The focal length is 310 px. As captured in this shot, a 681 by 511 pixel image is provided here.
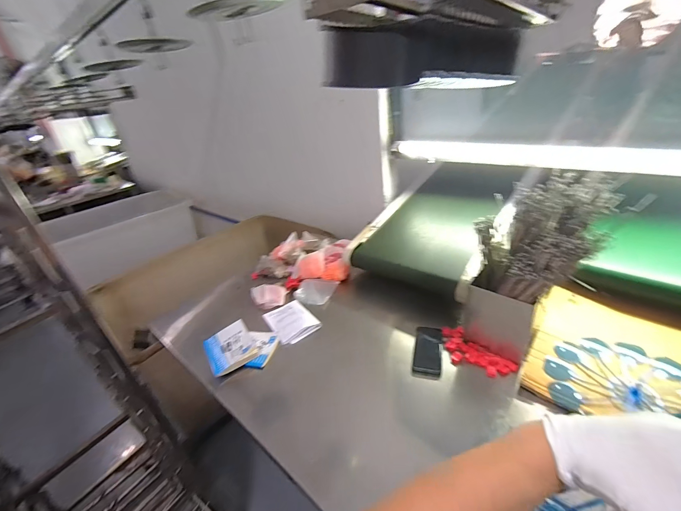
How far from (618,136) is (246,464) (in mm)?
2242

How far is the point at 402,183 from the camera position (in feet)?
4.785

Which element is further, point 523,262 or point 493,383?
point 493,383

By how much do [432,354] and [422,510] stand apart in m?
0.584

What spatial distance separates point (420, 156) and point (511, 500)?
4.071 ft

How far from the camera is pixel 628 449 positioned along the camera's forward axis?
0.749ft

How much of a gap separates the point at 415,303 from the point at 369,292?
6.89 inches

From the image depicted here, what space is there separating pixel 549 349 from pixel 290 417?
155.6 centimetres

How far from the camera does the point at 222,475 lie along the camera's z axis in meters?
1.373

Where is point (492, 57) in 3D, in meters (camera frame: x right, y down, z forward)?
(0.239, -0.310, 0.484)

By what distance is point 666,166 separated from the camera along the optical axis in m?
0.878

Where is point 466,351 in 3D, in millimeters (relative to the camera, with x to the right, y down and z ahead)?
(337, 257, 822)

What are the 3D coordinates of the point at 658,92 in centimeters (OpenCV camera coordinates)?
(156.6, -80.3, 151.7)

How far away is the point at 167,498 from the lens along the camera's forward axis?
1.017 m

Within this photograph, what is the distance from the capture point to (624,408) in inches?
25.37

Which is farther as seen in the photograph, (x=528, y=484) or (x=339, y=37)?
(x=339, y=37)

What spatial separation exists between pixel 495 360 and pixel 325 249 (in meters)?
0.751

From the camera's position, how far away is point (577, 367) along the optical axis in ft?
2.444

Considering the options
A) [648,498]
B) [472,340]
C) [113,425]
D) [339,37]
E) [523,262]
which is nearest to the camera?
[648,498]

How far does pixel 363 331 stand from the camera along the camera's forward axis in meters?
1.198

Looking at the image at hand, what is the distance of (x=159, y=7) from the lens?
1513mm

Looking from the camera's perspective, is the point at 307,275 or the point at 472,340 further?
the point at 307,275

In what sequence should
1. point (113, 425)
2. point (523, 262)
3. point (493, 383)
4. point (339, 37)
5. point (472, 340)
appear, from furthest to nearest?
point (113, 425), point (472, 340), point (493, 383), point (523, 262), point (339, 37)
